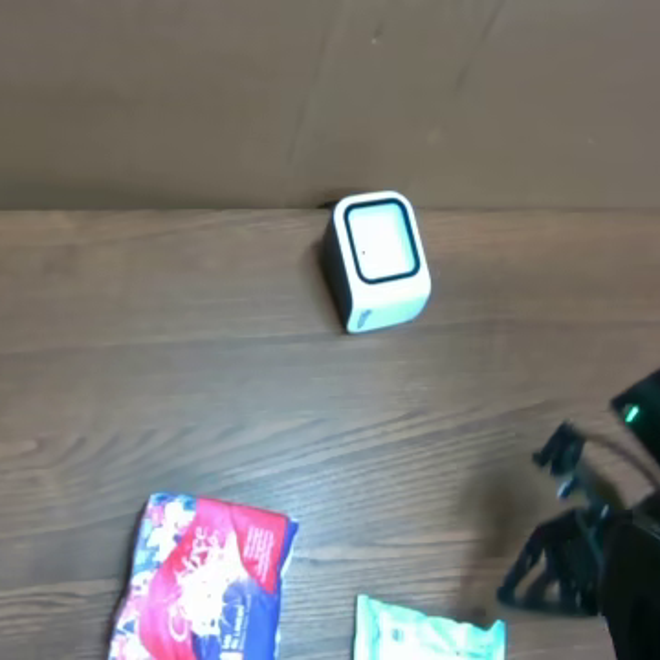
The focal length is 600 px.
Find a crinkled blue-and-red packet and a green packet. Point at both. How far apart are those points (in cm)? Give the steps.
Crinkled blue-and-red packet: at (200, 604), depth ≈ 43.3 cm
Green packet: at (400, 633), depth ≈ 50.7 cm
Difference in the image plane ≈ 17.1 cm
Depth difference = 50.7 - 43.3 = 7.4 cm
Distance = √(difference in the image plane² + depth difference²) = √(17.1² + 7.4²) = 18.6 cm
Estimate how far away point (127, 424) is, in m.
0.55
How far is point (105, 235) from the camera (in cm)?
64.1
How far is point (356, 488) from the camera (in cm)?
56.5
